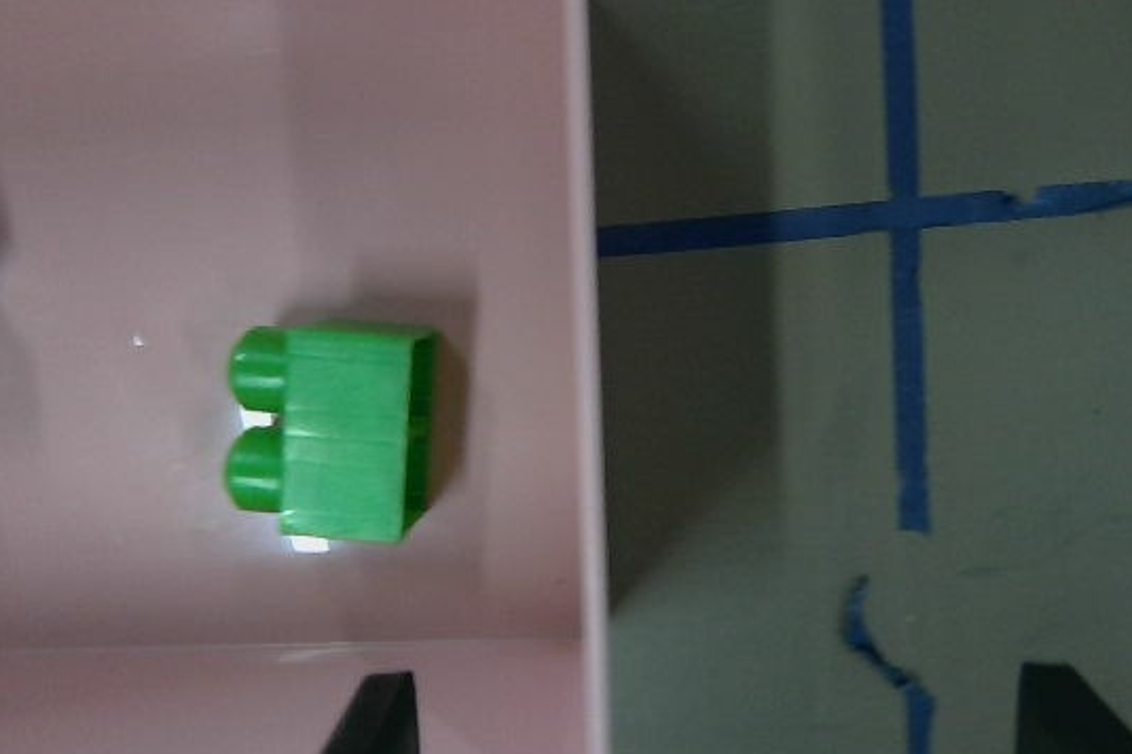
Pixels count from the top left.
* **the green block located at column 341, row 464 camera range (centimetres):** 29.5
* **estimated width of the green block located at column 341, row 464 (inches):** 2.2
